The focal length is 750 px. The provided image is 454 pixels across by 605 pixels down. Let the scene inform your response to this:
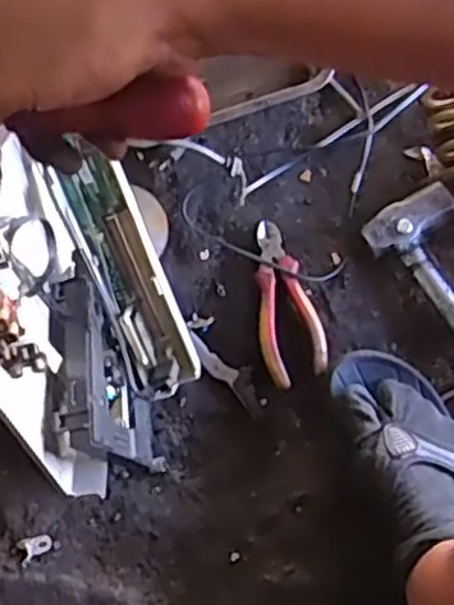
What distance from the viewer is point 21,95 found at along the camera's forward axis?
291 mm

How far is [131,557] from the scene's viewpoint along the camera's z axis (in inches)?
28.85

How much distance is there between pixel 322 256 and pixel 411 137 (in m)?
0.178

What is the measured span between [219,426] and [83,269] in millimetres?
221

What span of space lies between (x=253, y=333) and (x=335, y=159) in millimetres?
217

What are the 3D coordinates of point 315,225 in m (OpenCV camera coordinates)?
(0.097, -0.085, 0.813)

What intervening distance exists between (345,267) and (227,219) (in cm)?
14.1

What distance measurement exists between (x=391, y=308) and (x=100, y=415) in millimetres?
327

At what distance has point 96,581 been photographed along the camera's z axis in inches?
28.43

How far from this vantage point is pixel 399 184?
83.6 cm

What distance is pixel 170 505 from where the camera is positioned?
74.2 cm

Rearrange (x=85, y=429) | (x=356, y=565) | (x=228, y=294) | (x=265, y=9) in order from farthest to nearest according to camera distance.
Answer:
(x=228, y=294), (x=356, y=565), (x=85, y=429), (x=265, y=9)

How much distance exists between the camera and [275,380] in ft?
2.490

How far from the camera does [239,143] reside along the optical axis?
0.844 metres

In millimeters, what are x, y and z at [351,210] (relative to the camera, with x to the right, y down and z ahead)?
(135, -100, 798)

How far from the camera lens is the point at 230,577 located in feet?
2.361

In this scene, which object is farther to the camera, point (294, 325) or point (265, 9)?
point (294, 325)

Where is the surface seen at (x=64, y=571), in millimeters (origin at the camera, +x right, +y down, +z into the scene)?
(-146, 239, 725)

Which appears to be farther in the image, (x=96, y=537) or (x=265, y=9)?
(x=96, y=537)

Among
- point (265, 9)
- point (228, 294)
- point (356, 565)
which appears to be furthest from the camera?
point (228, 294)

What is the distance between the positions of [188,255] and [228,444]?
20.0cm

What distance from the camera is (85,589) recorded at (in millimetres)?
718
